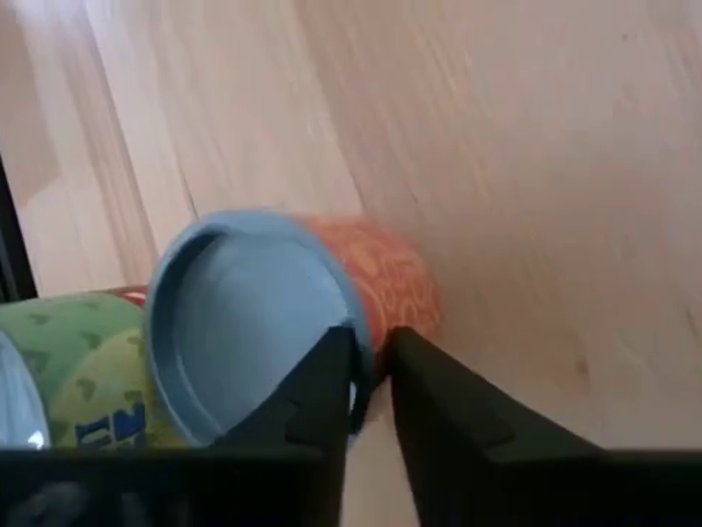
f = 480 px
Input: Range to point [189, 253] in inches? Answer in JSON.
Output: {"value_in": 4.3}
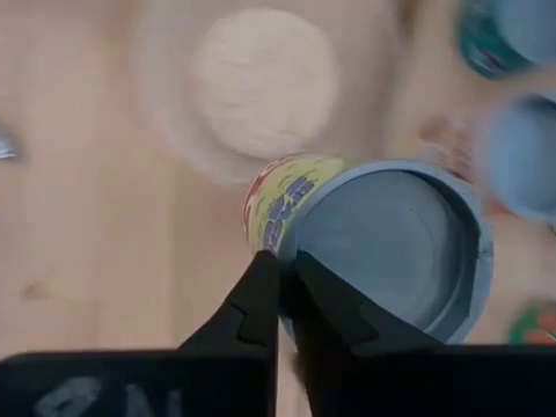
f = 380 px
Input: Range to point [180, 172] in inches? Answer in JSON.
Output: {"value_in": 9.9}
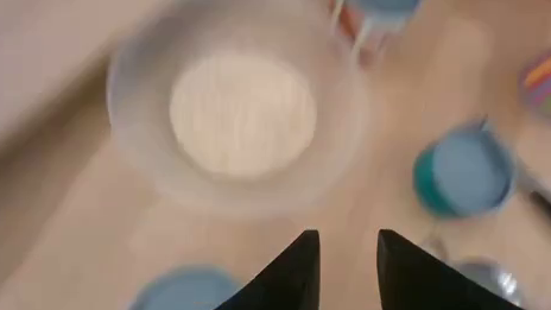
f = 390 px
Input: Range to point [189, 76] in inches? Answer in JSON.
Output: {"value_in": 10.5}
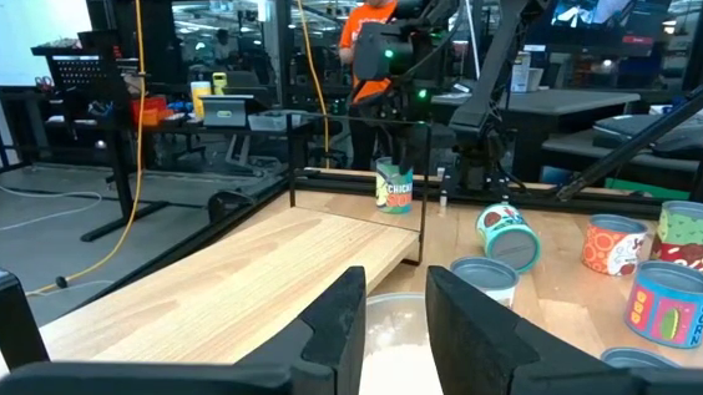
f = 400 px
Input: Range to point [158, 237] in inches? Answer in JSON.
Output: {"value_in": 103.8}
